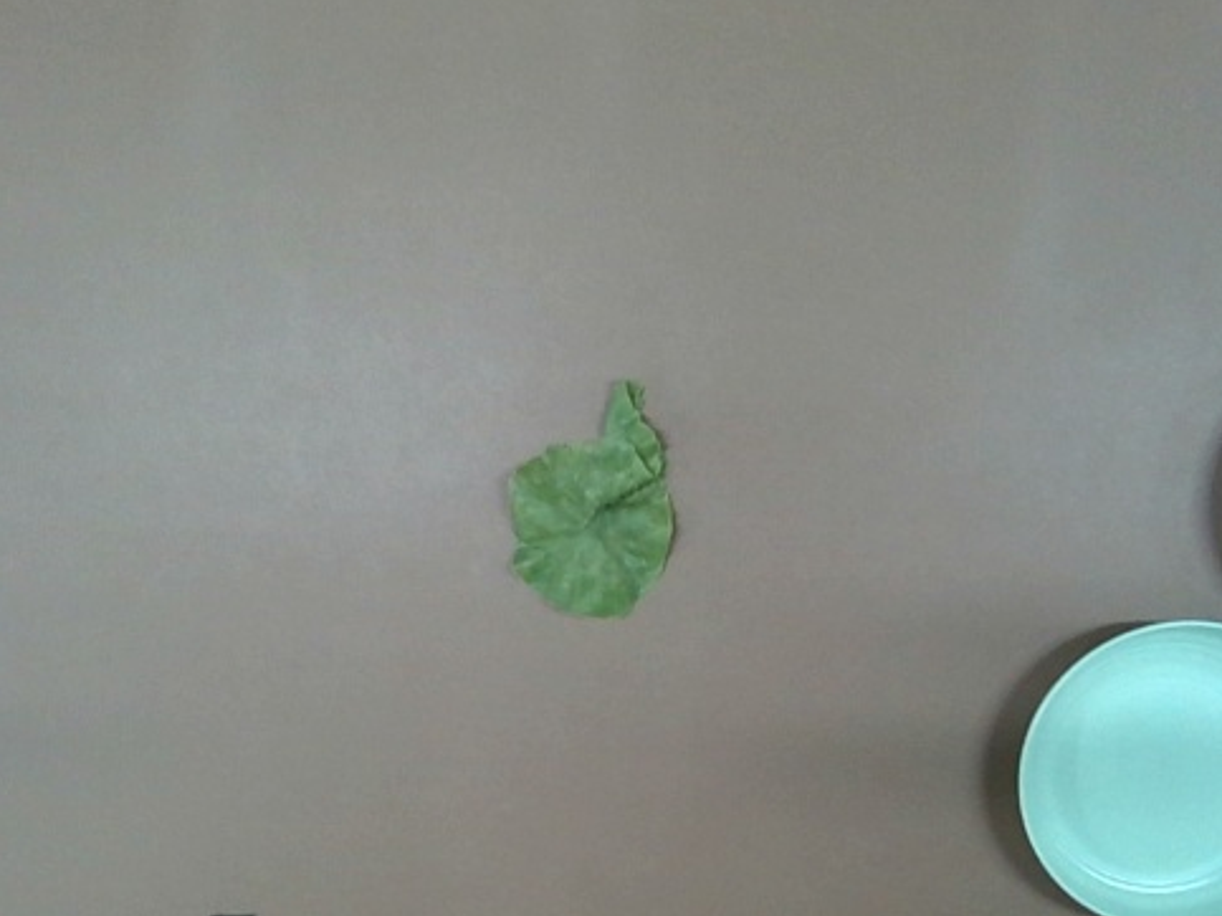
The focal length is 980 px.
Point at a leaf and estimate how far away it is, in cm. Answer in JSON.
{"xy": [590, 504], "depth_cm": 61.6}
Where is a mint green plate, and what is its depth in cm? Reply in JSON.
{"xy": [1187, 755], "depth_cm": 61.3}
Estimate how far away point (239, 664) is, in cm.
64.7
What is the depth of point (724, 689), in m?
0.63
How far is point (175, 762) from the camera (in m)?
0.66
